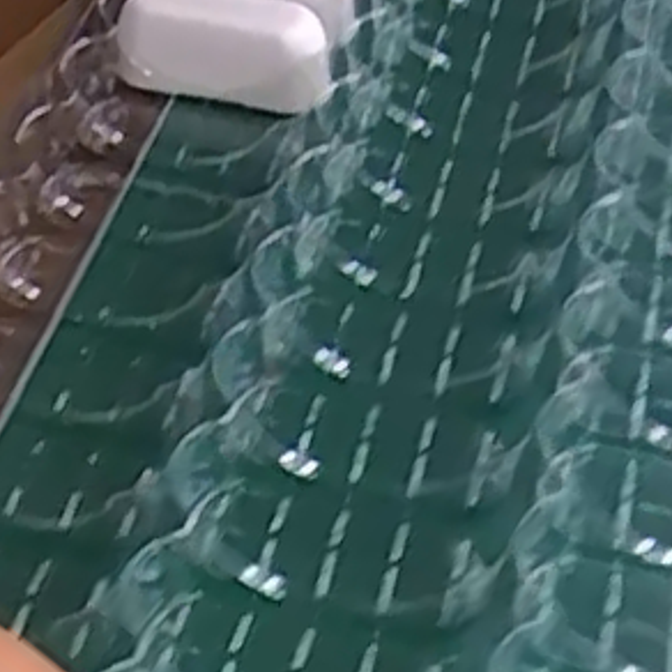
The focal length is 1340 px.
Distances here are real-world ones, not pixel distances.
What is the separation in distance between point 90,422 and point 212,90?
12.3cm

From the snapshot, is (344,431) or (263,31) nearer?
(344,431)

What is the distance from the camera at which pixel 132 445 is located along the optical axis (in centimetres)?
32.7

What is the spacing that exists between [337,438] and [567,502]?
5.6 centimetres

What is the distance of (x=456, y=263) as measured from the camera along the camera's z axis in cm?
36.4

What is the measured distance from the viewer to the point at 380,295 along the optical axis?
0.353 m

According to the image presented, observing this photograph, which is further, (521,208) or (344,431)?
(521,208)

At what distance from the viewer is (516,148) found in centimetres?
39.0

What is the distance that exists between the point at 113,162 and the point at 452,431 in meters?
0.134

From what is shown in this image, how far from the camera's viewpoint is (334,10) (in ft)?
1.321

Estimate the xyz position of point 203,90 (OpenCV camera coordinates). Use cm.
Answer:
(-4.0, -7.3, 39.9)

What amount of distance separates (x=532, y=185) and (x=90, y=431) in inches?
5.42

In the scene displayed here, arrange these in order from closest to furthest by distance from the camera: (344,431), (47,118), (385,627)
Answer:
(385,627)
(344,431)
(47,118)

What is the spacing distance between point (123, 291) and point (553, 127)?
5.20 inches

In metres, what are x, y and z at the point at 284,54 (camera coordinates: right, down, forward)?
(-0.015, -0.082, 0.391)

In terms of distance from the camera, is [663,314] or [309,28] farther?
[309,28]

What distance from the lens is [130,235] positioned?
14.43 inches

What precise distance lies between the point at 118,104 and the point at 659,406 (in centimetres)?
18.5

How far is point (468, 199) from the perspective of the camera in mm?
380

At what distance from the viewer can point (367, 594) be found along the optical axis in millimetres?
297

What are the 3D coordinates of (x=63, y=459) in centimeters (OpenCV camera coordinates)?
(-6.7, 3.0, 32.5)

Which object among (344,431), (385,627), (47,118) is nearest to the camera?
(385,627)

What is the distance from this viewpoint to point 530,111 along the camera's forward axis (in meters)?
0.400
